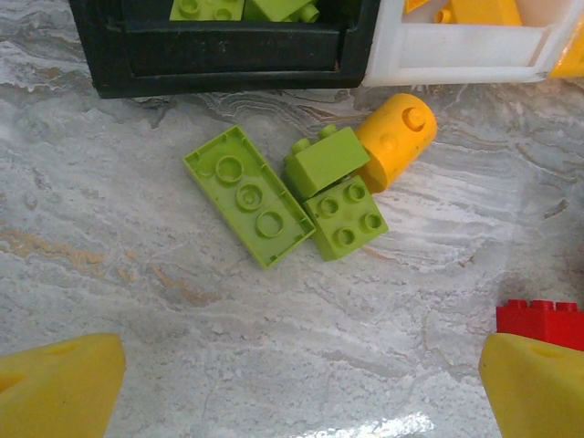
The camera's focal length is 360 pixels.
Based on this photo, what's the distance between the white bin at column 456, row 59 and the black bin at column 229, row 55? Use cm.
~11.8 cm.
Check whether the distance from the camera to pixel column 417, row 107 is below 10 cm. Reply YES or NO.
NO.
Report the point-to-point distance between pixel column 491, row 418 and pixel column 314, row 266. Use cm.
~12.9 cm.
Let me know the depth of pixel column 491, row 418. Use cm.
~19.3 cm.
Would you say the black bin at column 229, row 55 or the white bin at column 456, row 59 is farther from the camera?
The white bin.
For pixel column 568, row 79 and pixel column 297, row 356, which is farther from the camera?
Pixel column 568, row 79.
Range to pixel column 363, row 345? Use cm.
~18.2 cm.
